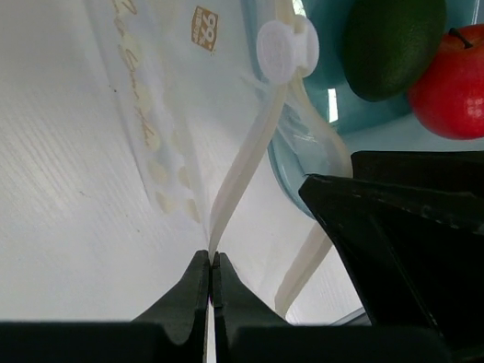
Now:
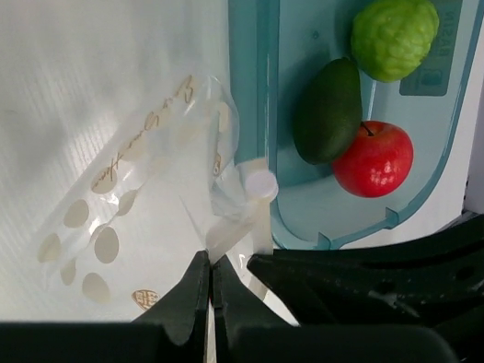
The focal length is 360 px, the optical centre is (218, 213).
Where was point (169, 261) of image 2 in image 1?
[197, 231]
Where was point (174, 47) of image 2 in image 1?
out of view
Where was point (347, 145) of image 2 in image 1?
[421, 67]
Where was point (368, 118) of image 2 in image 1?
[474, 21]
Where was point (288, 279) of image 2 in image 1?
moved
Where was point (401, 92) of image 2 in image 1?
out of view
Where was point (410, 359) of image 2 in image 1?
on the gripper
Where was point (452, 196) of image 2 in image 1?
out of view
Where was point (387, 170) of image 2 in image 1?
out of view
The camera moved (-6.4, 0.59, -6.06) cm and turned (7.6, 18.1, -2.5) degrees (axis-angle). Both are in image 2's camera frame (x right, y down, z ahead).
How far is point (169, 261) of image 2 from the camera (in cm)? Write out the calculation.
Same point in image 1: (197, 231)
Lens distortion: small
With the camera's turn undone = (197, 231) rotated by (-7.6, -18.1, 2.5) degrees = (73, 279)
Parallax in x = 73 - 169 = -96 px
Pixels from centre = 73 - 218 = -145 px
Depth = (focal length * move right - pixels from centre * move ahead) / parallax = (360 * (-6.4) - (-145) * (-6.06)) / (-96) = (-2304 - 878.7) / (-96) = -3182.7 / (-96) = 33.2 cm
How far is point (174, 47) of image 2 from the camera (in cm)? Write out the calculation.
Same point in image 1: out of view, so can't triangulate
Depth by eye ≈ 27.4 cm
